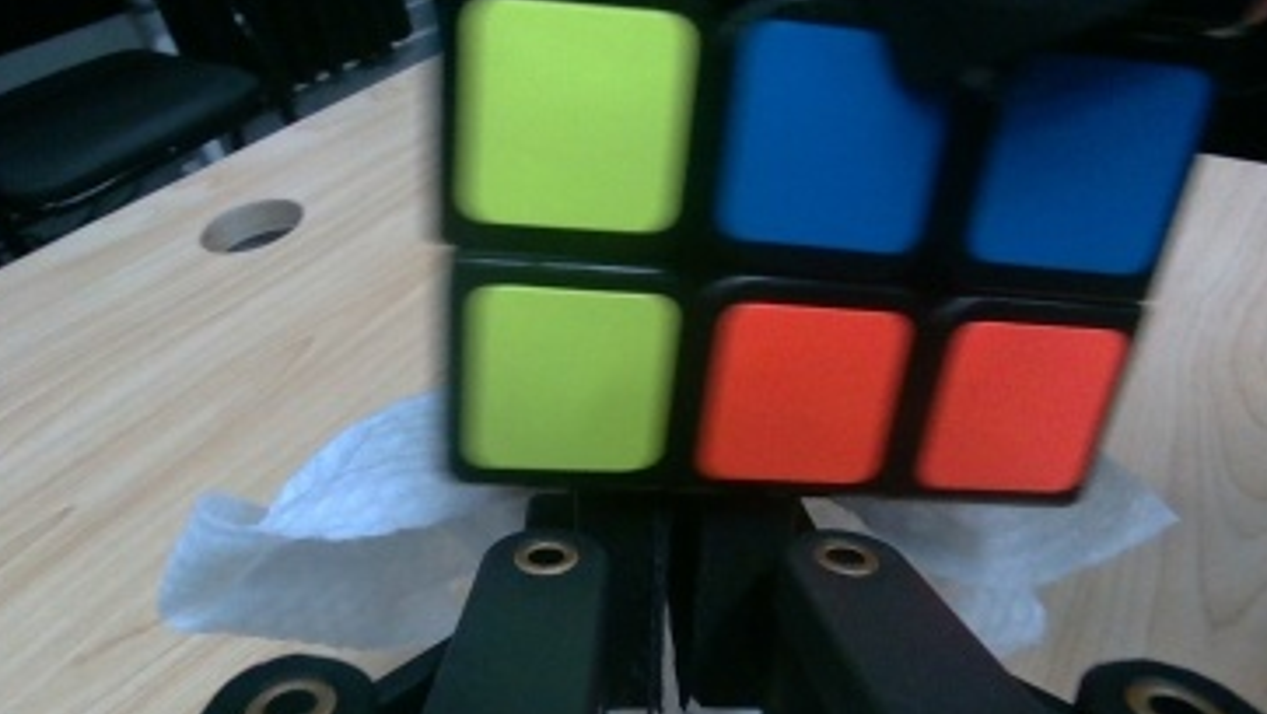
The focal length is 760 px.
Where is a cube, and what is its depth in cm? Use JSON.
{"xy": [785, 257], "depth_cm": 4.8}
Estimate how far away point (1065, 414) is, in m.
0.053
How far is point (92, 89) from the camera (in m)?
1.089
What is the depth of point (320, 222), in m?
0.362
